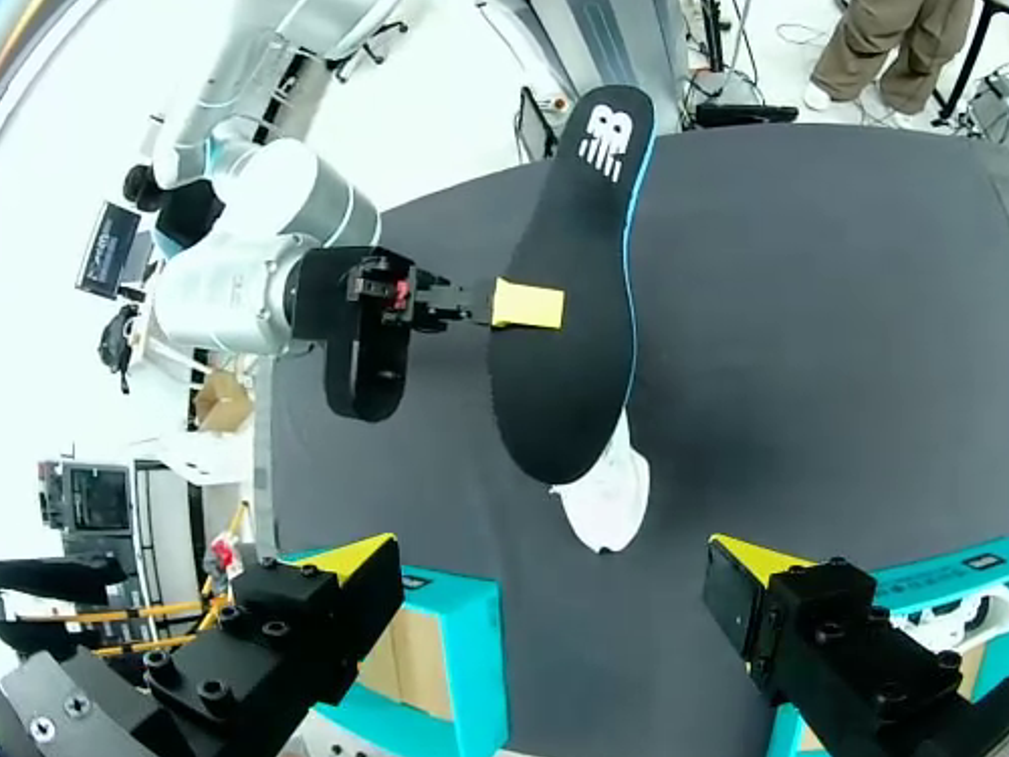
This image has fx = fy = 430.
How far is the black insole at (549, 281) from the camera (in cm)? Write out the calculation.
Physical size ~ 7.6 cm
Edge pixels: (504, 278), (629, 288)
Size in the image = sqrt((629 - 504)**2 + (288 - 278)**2) = 125 px
Depth = focal length * physical size / size in the image = 430 * 7.6 / 125 = 26.1 cm
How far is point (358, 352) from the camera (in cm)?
23.7
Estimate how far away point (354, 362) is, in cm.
23.7
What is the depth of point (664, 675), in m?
0.46
